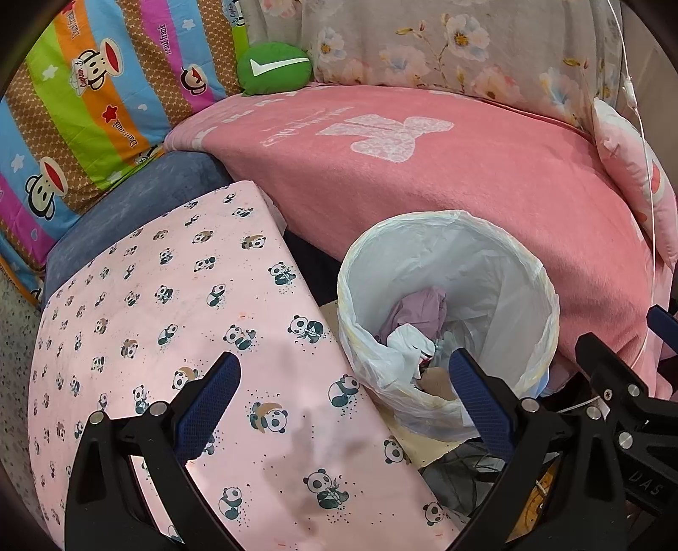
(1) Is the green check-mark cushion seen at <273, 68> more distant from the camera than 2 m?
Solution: no
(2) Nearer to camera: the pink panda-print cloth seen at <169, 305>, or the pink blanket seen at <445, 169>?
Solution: the pink panda-print cloth
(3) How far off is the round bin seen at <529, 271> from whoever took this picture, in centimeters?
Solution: 25.4 cm
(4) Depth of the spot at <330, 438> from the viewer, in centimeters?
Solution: 17.9 cm
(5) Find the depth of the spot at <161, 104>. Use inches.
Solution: 25.6 in
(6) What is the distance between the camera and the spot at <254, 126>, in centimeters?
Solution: 57.2 cm
